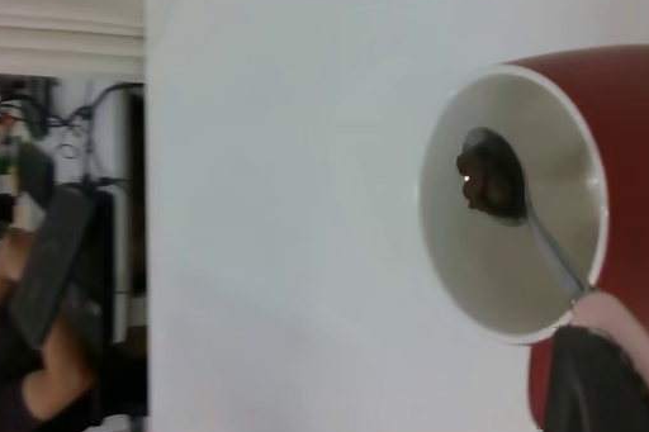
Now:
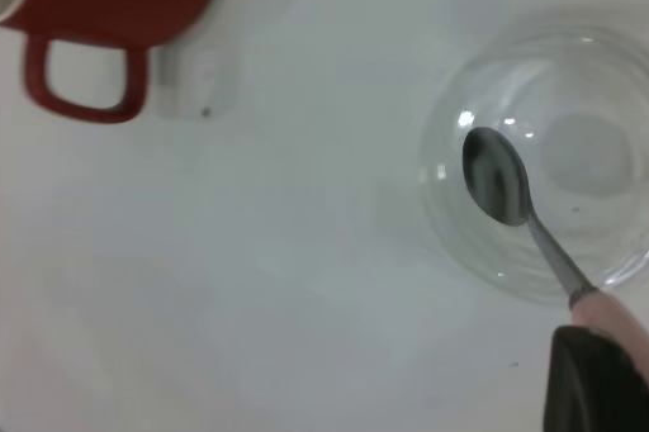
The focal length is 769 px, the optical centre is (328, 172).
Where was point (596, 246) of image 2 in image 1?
out of view
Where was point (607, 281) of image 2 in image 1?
out of view
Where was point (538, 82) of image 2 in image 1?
out of view
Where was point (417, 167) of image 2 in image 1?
out of view
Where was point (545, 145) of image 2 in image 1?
out of view
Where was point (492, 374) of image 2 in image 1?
out of view
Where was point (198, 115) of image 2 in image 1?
out of view
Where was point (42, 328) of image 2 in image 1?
out of view
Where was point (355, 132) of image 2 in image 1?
out of view
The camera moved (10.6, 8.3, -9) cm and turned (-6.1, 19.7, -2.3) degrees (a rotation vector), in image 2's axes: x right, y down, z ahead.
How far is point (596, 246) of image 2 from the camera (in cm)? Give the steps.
Match in image 1: out of view, so can't triangulate
Estimated depth ≈ 24.5 cm
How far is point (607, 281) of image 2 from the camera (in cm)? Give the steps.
Match in image 1: out of view, so can't triangulate
Estimated depth ≈ 24.3 cm
